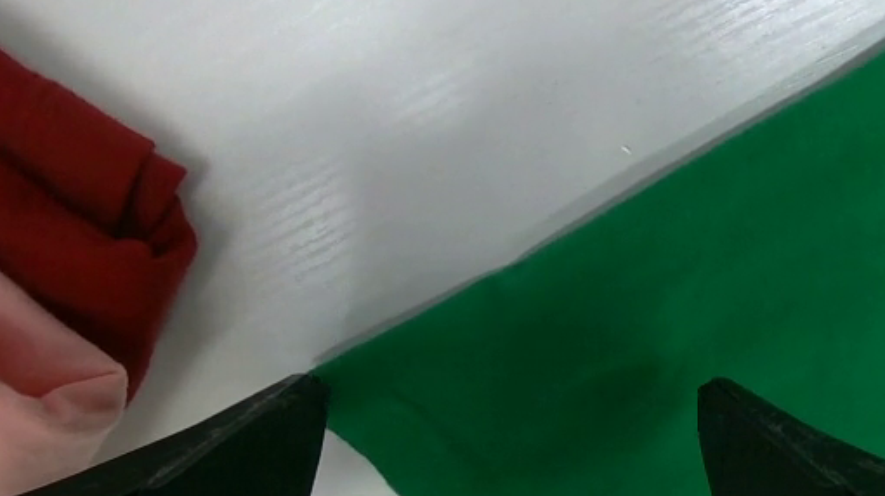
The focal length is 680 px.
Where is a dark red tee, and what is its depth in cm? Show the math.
Pixel: (82, 221)
Endpoints: (2, 269), (131, 131)
Size in the image = √((131 - 2)² + (269 - 131)²) = 189 px
Real size ≈ 3.6 cm
Distance from the camera = focal length × real size / size in the image = 680 × 3.6 / 189 = 13.0 cm
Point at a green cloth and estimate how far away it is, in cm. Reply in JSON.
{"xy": [868, 261], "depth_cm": 15.8}
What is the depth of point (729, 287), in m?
0.160
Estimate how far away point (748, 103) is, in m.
0.148
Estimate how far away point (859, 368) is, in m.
0.167
